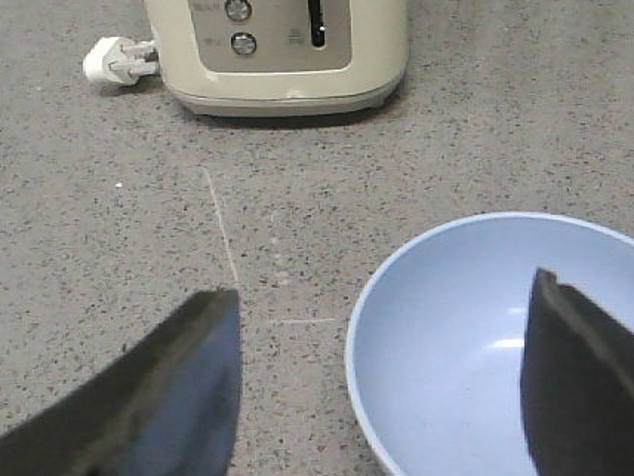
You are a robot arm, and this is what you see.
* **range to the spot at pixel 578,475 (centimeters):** 10
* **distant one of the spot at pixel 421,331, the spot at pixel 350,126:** spot at pixel 350,126
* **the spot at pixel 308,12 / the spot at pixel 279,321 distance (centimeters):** 16
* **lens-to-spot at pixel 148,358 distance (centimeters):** 9
